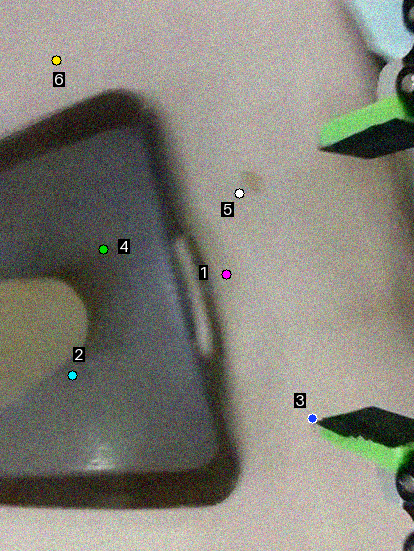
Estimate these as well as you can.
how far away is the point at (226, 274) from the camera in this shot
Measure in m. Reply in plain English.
I'd estimate 0.307 m.

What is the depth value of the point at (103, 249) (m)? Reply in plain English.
Approximately 0.322 m.

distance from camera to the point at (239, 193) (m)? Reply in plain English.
Looks like 0.299 m.

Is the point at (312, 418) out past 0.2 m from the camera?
yes

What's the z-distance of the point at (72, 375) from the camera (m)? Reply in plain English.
0.339 m or so.

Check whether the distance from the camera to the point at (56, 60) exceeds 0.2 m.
yes

